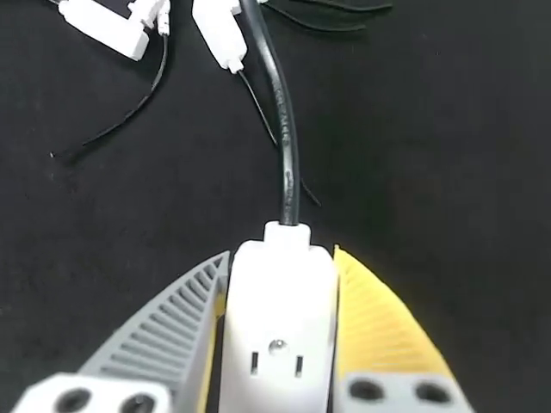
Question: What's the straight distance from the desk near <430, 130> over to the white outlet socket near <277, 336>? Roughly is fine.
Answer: 32 cm.

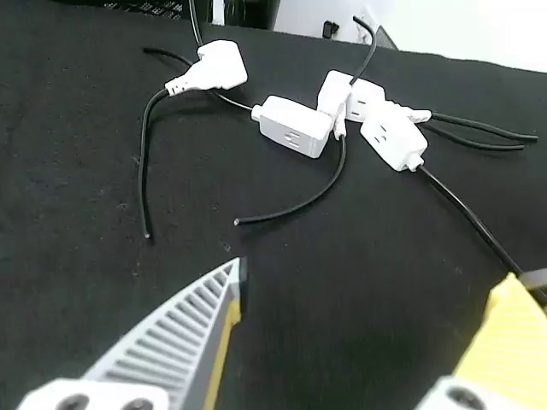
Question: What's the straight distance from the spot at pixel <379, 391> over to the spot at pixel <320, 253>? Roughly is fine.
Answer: 8 cm.

